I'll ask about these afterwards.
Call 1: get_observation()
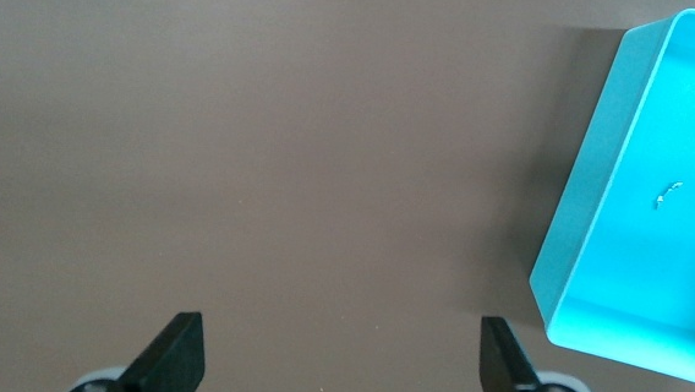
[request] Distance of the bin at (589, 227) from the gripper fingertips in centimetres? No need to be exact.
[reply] 34 cm.
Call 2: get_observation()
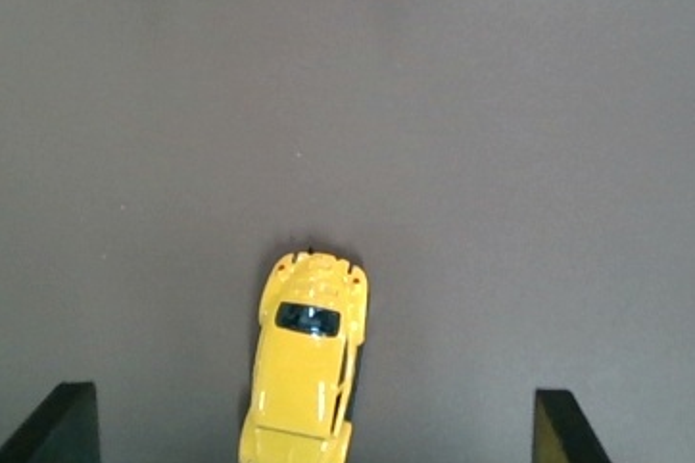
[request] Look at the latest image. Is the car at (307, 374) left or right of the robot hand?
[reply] Left.
